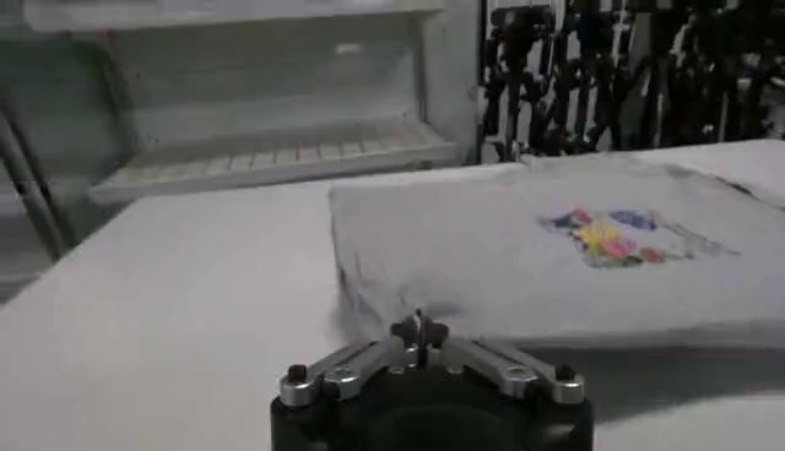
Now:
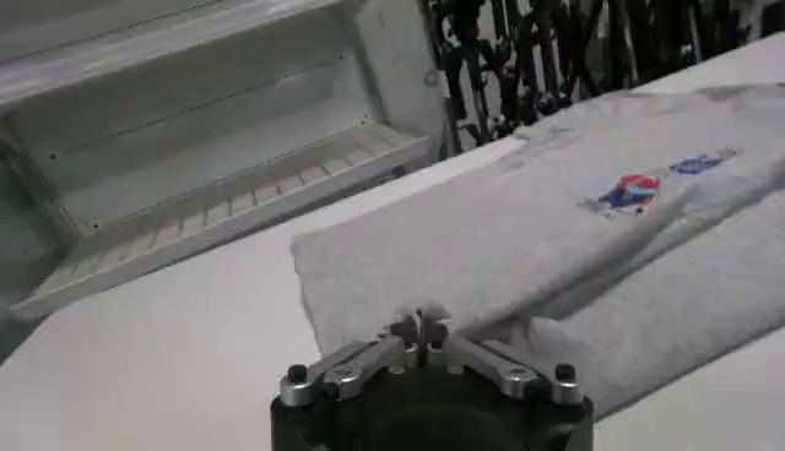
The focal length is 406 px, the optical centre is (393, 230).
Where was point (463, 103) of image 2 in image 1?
[497, 122]
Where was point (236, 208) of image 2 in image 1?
[280, 159]
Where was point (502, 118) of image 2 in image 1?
[526, 144]
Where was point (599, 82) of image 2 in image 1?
[625, 137]
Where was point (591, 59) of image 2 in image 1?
[625, 115]
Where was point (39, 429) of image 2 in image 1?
[139, 267]
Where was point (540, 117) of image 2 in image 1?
[562, 153]
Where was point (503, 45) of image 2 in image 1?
[543, 82]
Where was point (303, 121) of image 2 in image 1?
[354, 101]
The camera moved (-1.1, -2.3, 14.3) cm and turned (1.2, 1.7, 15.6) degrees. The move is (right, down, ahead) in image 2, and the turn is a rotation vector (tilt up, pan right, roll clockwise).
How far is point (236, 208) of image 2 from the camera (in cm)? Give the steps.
Same point in image 1: (280, 159)
Lens distortion: small
With the camera's turn undone = (280, 159) rotated by (-1.2, -1.7, -15.6) degrees = (253, 202)
Disparity in x = 253 - 236 = 17 px
Pixels from centre = 253 - 393 = -140 px
Depth = (focal length · move right - pixels from centre · move ahead) / disparity = (406 · (-1.1) - (-140) · 14.3) / 17 = (-446.6 - (-2002)) / 17 = 1555.4 / 17 = 91.5 cm
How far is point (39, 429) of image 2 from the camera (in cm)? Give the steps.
Same point in image 1: (139, 267)
Lens distortion: small
With the camera's turn undone = (139, 267) rotated by (-1.2, -1.7, -15.6) degrees = (142, 346)
Disparity in x = 142 - 39 = 103 px
Pixels from centre = 142 - 393 = -251 px
Depth = (focal length · move right - pixels from centre · move ahead) / disparity = (406 · (-1.1) - (-251) · 14.3) / 103 = (-446.6 - (-3589.3)) / 103 = 3142.7 / 103 = 30.5 cm
